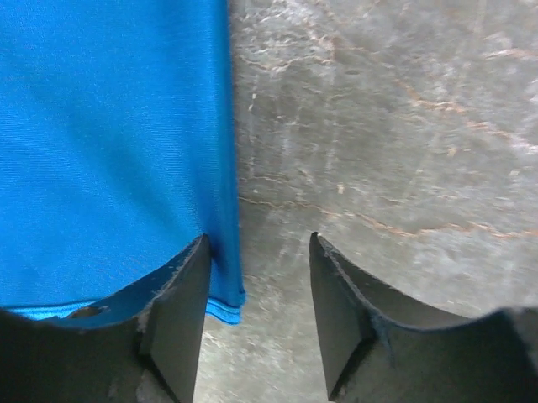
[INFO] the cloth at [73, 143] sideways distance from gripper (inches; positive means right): -2.9
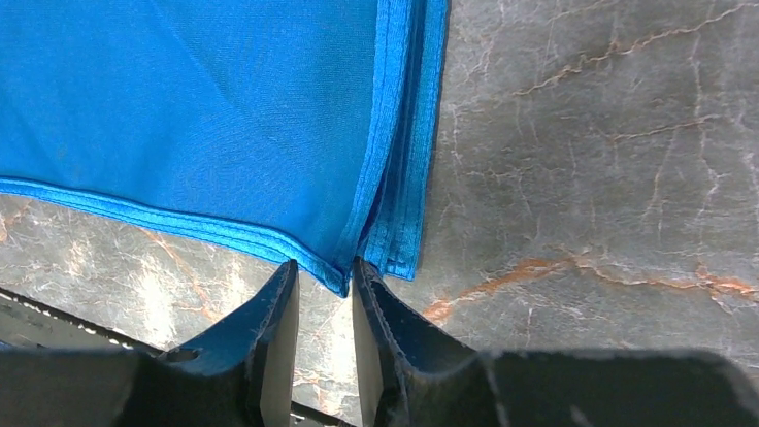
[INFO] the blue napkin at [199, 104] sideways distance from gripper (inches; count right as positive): -1.9
